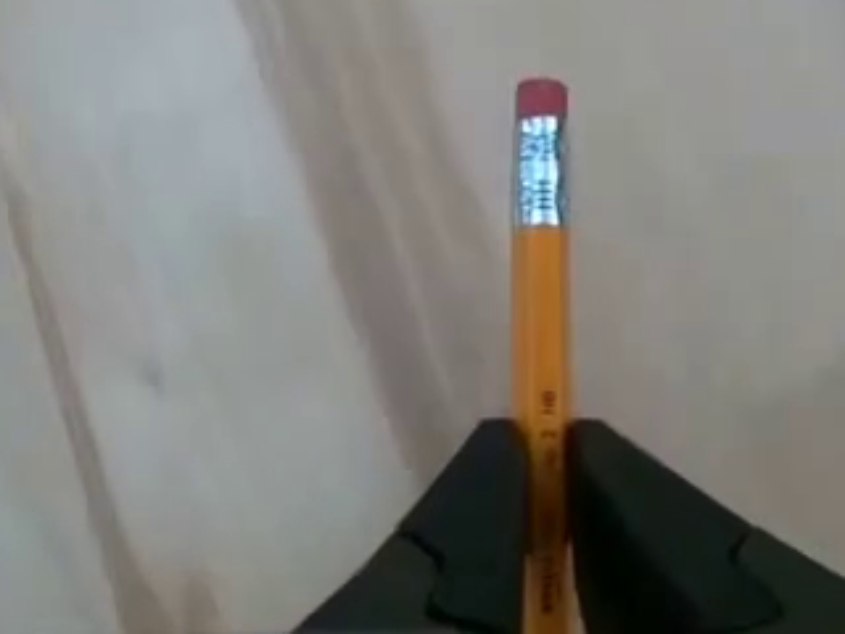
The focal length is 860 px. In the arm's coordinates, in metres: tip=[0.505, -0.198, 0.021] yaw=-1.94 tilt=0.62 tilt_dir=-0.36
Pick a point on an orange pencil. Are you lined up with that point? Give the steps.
Orange pencil: pixel (540, 106)
Going straight down, the gripper lands at: (532, 458)
Offset right in the picture ~ 0.001 m
Offset up in the picture ~ 0.044 m
Picture right, in the arm's axes = (cos(yaw), sin(yaw)) = (cos(-1.94), sin(-1.94)) = (-0.361, -0.933)
Picture up, in the arm's axes = (-sin(yaw), cos(yaw)) = (0.933, -0.361)
Move = offset right * picture right + offset up * picture up = 0.001 * (-0.361, -0.933) + 0.044 * (0.933, -0.361) = (0.041, -0.017) m
Target = tip + move = (0.505, -0.198) + (0.041, -0.017) = (0.546, -0.215) m
Length of the move = sqrt(0.041**2 + (-0.017)**2) = 0.044 m
Lined up (within 0.02 m)? 0.044 >= 0.02, so no
